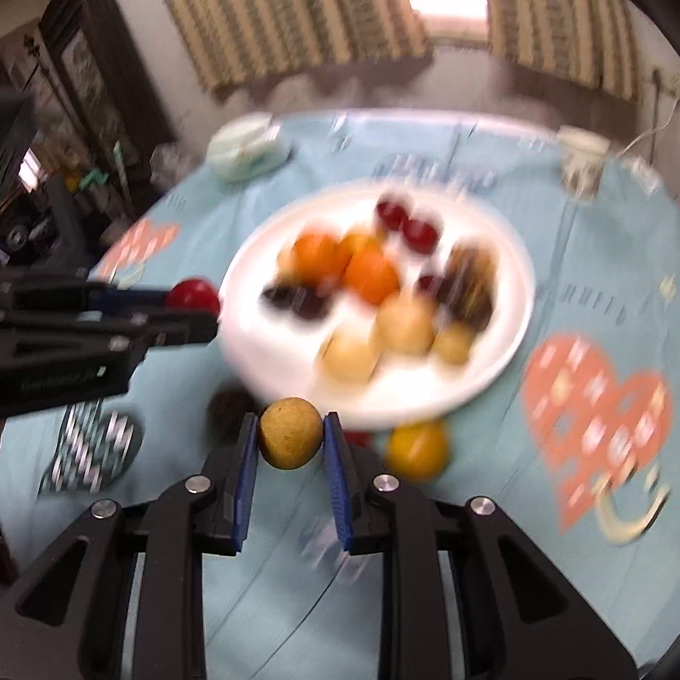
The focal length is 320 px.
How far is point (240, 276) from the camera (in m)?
0.287
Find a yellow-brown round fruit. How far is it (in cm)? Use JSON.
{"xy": [290, 433], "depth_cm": 10.9}
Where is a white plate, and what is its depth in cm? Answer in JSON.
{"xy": [507, 335], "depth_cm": 17.7}
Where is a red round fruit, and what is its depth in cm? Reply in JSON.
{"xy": [193, 296], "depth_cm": 16.1}
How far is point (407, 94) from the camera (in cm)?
75.8
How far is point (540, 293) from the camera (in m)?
0.210
